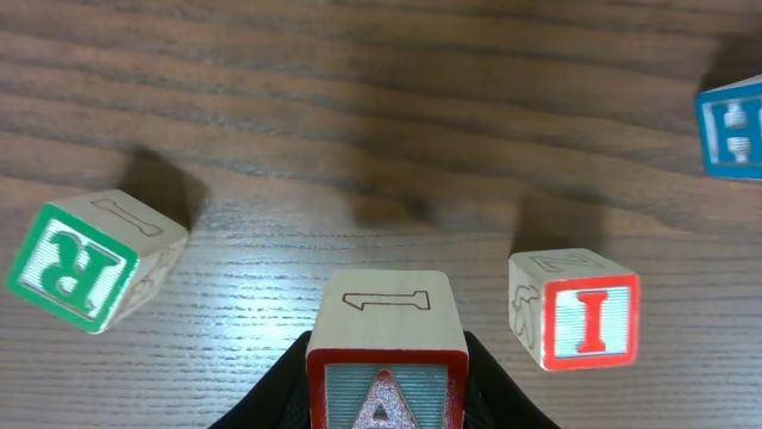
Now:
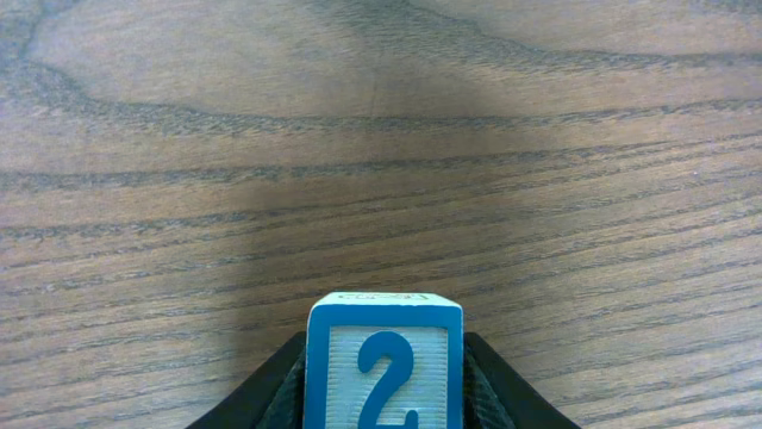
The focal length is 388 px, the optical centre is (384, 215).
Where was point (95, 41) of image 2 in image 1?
out of view
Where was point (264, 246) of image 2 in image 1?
out of view
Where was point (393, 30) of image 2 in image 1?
out of view
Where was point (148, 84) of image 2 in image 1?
out of view
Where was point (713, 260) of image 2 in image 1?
out of view
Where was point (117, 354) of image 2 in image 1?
out of view
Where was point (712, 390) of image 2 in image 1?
out of view
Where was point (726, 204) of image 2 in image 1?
out of view
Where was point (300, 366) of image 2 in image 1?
on the gripper
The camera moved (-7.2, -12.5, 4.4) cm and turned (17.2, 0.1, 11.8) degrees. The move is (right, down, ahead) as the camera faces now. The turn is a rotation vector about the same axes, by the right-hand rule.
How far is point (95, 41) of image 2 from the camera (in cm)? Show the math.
Match in image 1: out of view, so can't triangulate
Depth ~ 11.3 cm
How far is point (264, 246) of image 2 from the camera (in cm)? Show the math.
Match in image 1: out of view, so can't triangulate
Depth ~ 10.6 cm
